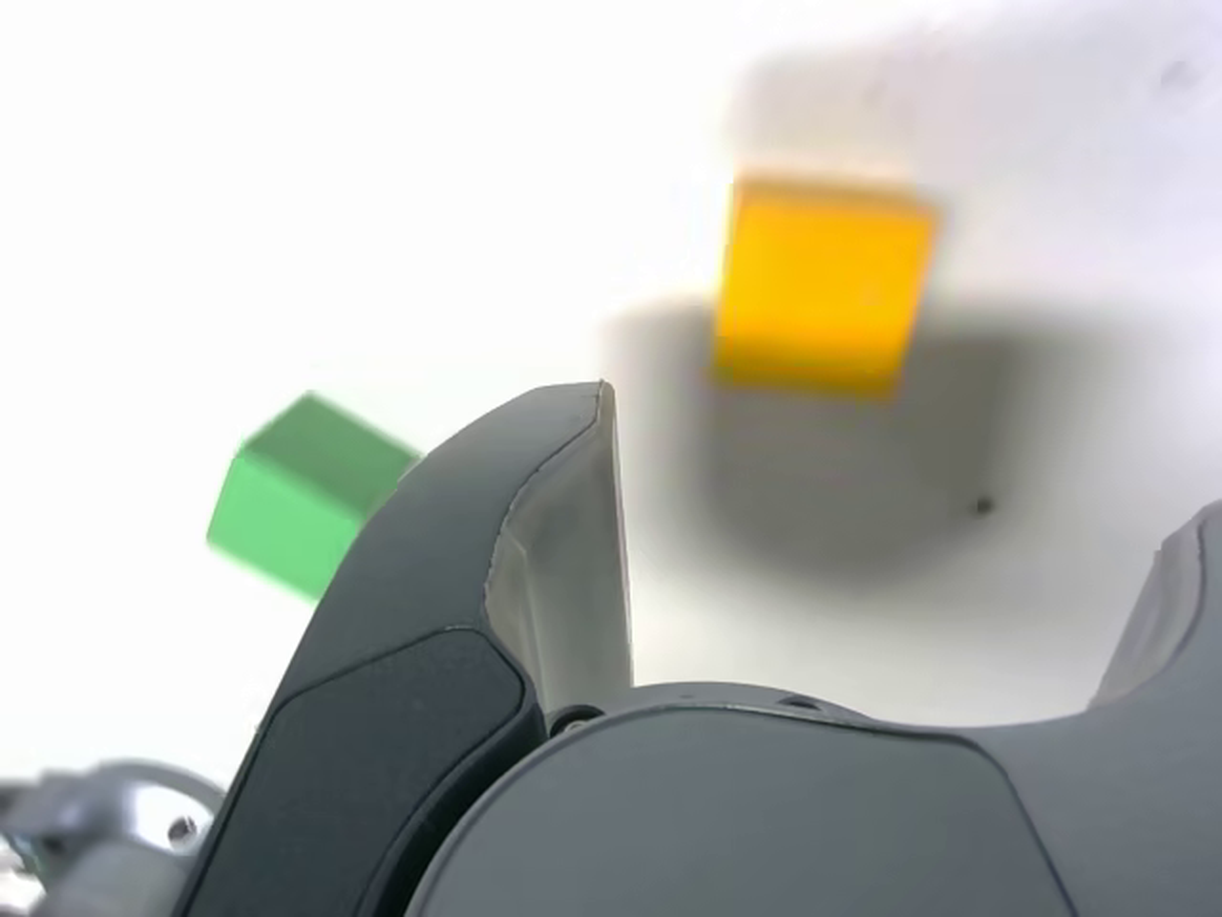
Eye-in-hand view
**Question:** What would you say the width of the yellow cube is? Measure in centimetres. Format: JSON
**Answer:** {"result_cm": 4.1}

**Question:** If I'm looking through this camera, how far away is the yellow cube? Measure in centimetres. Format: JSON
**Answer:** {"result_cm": 15.5}

